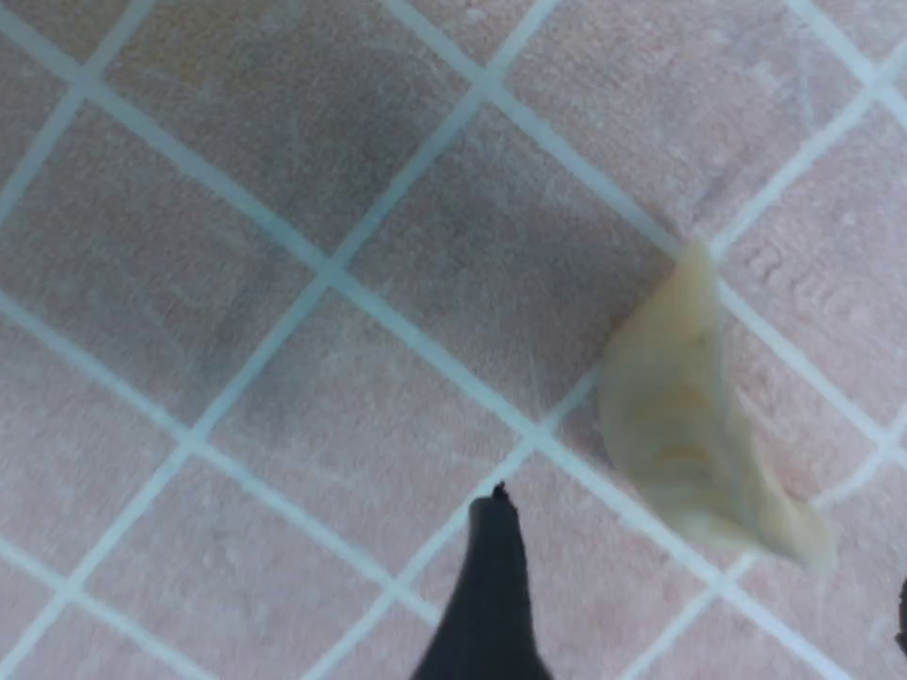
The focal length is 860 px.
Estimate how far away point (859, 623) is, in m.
0.172
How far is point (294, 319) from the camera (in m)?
0.152
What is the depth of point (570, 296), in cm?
15.2
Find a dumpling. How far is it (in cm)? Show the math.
Pixel: (687, 425)
Edges: (613, 467), (744, 411)
Span in the image = sqrt((744 - 613)^2 + (467 - 411)^2) = 142 px
Actual span: about 2.6 cm
Depth = focal length * actual span / span in the image = 860 * 2.6 / 142 = 15.7 cm
